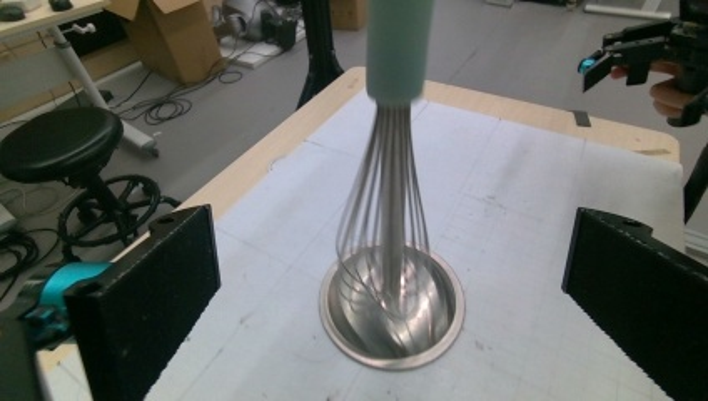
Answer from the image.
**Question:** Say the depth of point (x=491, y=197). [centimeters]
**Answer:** Looks like 46.9 cm.

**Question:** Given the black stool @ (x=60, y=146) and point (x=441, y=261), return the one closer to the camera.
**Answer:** Going with point (x=441, y=261).

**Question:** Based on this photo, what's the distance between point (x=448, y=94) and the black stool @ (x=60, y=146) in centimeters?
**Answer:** 100.0 cm or so.

